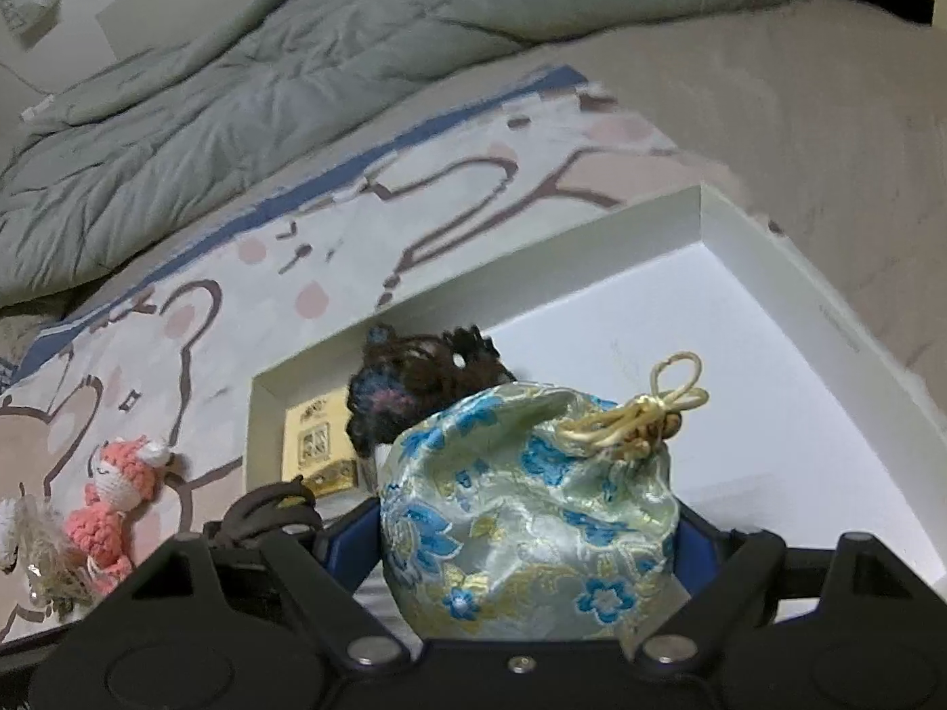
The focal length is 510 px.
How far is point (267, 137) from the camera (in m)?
0.56
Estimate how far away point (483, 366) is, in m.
0.25
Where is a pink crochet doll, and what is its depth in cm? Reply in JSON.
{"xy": [126, 473], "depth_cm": 28.1}
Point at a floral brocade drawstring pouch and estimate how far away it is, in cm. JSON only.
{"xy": [528, 507], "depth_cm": 10.9}
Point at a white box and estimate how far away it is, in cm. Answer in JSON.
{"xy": [814, 440], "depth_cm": 22.8}
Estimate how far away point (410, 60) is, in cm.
57.0
